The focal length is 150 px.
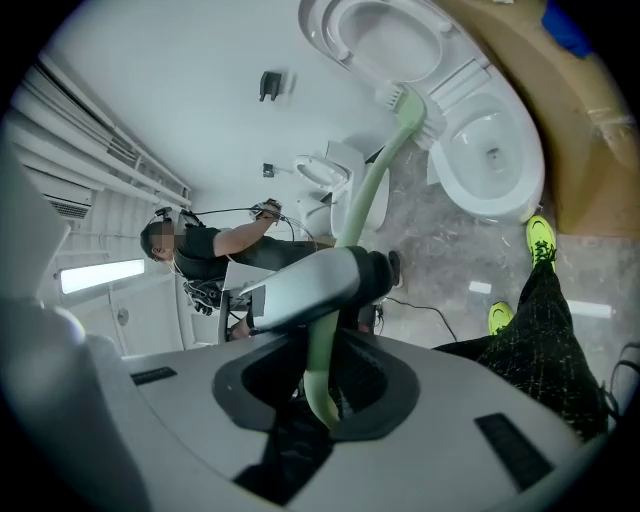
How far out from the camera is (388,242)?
1252 millimetres

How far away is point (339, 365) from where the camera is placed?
0.087 meters

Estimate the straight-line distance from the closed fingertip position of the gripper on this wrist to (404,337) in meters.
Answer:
1.232

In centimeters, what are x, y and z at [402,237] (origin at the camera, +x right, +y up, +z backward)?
(68.2, 14.1, -110.0)

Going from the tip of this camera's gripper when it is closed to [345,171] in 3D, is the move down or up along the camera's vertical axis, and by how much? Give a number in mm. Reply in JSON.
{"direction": "up", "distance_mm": 728}

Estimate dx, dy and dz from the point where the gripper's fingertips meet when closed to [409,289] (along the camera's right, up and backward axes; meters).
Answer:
(0.690, -0.201, -0.889)

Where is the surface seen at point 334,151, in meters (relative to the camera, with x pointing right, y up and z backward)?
(0.136, 0.804, -1.027)

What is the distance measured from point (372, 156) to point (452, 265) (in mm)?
1279

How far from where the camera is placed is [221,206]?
8.666ft

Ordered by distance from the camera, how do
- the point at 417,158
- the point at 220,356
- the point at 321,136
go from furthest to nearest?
1. the point at 321,136
2. the point at 417,158
3. the point at 220,356

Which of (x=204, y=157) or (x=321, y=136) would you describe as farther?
(x=204, y=157)

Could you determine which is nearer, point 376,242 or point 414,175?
point 414,175

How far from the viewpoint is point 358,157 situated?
1.090 m

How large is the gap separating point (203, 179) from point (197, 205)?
28.57 inches

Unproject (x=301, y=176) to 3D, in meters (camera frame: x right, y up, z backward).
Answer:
(-0.143, 0.731, -1.299)

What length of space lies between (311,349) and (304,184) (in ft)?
7.812

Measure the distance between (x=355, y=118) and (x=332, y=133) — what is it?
26.1cm

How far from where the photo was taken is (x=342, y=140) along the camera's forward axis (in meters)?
1.195

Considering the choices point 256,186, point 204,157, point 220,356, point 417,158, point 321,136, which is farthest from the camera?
point 256,186

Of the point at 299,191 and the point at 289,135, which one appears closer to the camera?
the point at 289,135

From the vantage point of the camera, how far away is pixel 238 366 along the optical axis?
5.2 cm

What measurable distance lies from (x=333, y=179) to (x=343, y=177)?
0.113 metres

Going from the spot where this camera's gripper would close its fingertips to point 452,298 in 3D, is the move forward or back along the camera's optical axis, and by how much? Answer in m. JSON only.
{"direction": "forward", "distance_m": 0.573}

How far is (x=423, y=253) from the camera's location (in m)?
0.906

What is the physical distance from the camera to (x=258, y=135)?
1199mm

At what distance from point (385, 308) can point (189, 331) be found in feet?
13.186

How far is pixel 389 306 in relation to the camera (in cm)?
117.0
